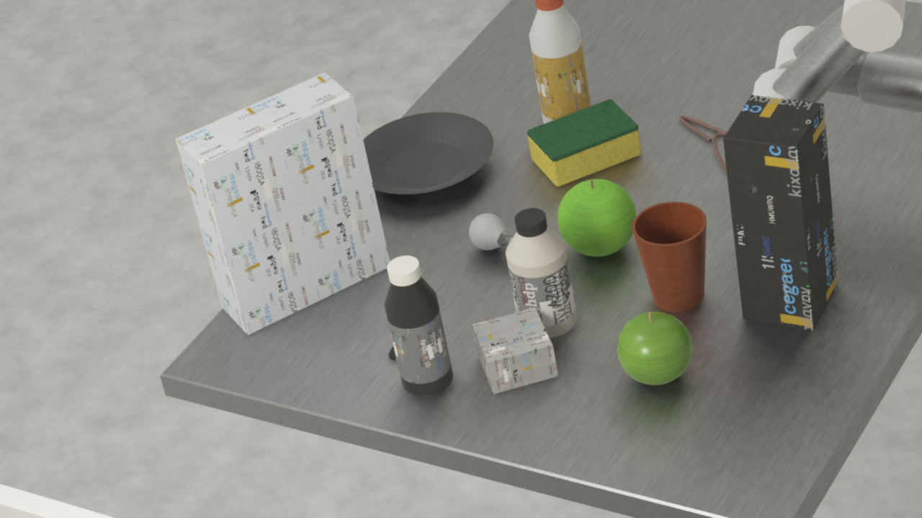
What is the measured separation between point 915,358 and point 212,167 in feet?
5.204

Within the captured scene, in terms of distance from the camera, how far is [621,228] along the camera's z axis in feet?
7.608

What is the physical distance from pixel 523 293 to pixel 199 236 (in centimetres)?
190.0

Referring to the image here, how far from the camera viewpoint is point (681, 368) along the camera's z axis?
7.073ft

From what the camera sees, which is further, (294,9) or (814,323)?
(294,9)

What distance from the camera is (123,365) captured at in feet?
12.466

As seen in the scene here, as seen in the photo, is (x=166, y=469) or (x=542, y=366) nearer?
(x=542, y=366)

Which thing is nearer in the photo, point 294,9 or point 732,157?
point 732,157

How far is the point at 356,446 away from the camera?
3.540m

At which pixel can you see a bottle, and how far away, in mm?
(416,329), 2177 mm

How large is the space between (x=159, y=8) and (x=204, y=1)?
9.5 centimetres

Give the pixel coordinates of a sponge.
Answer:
(584, 142)

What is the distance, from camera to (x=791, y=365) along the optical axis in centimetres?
217.4

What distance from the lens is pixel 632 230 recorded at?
233.5 cm

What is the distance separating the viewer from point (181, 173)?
424.0 cm

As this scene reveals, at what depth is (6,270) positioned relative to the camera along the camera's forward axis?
4075mm

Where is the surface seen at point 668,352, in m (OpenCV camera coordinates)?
(0.192, 0.086, 2.142)

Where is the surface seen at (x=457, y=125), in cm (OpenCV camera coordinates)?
(-0.4, -14.8, 257.0)

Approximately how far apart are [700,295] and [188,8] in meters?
2.653
